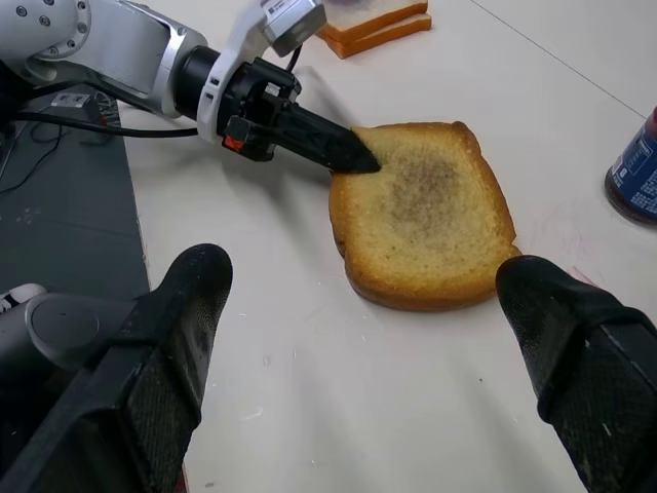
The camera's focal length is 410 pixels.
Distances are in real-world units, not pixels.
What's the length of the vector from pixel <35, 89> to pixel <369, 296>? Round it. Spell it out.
twenty-nine centimetres
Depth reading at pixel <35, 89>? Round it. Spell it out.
twenty-nine centimetres
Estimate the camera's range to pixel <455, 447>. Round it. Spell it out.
nineteen centimetres
